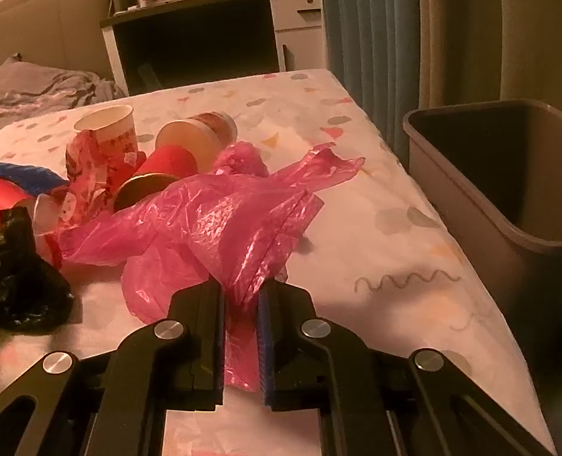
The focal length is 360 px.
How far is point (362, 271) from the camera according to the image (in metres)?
0.262

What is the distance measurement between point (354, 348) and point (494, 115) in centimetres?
42.8

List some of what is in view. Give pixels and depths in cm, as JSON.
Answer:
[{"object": "bin", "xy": [531, 198], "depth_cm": 43.1}, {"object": "pink bag", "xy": [217, 222], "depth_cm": 12.6}]

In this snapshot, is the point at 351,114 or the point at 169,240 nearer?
the point at 169,240

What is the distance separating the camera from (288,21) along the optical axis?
1312 millimetres

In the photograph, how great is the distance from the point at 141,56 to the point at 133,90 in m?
0.217

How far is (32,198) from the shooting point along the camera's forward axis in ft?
0.995

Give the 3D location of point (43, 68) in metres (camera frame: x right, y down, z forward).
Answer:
(-1.202, -0.779, 1.441)

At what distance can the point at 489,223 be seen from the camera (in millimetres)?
232

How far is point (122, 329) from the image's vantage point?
9.24 inches

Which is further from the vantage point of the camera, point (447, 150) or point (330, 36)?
point (330, 36)

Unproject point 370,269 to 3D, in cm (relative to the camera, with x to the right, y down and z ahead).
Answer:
(6.5, 3.1, 26.2)

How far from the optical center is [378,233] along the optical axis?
29.0 centimetres

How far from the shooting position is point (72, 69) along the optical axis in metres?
1.510

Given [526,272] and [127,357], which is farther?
[526,272]

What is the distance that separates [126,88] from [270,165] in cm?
135.8

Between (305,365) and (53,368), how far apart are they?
0.186ft

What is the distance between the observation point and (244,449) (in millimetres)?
167
